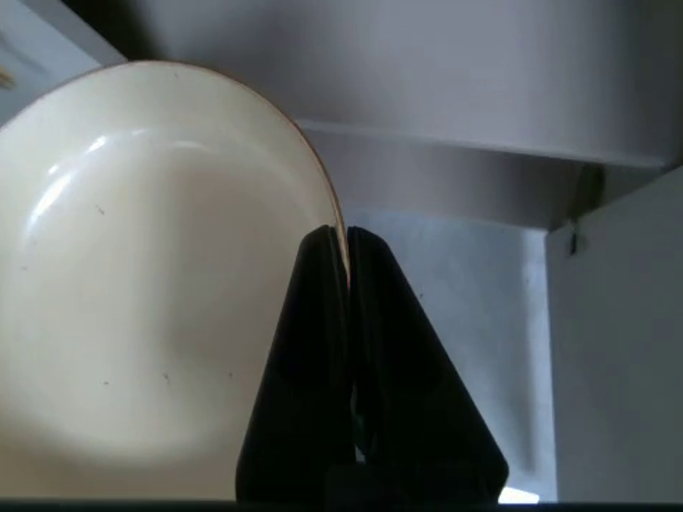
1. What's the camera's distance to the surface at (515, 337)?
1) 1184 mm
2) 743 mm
2
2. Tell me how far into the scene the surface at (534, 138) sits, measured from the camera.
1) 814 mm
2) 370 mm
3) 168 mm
2
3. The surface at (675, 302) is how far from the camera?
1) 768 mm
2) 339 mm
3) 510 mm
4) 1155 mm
2
